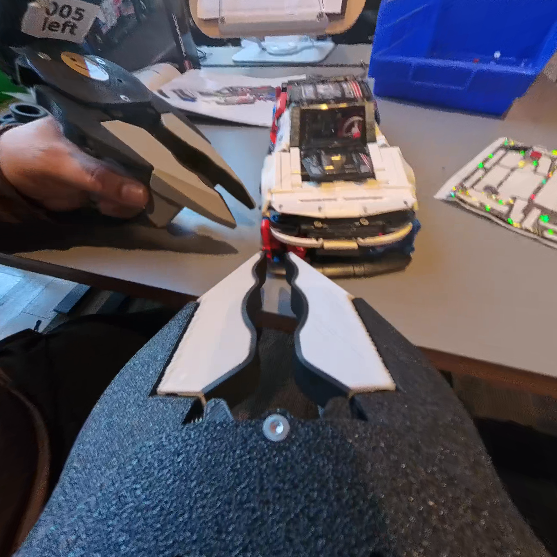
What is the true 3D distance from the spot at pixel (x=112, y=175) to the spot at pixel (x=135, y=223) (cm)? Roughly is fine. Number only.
8
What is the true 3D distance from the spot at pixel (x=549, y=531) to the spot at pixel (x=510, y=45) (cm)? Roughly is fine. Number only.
75
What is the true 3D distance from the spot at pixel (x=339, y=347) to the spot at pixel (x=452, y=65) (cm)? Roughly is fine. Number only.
43
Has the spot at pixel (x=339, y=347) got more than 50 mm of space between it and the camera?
yes
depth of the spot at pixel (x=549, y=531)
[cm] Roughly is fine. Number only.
27
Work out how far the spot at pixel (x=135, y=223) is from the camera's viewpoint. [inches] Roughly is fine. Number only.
10
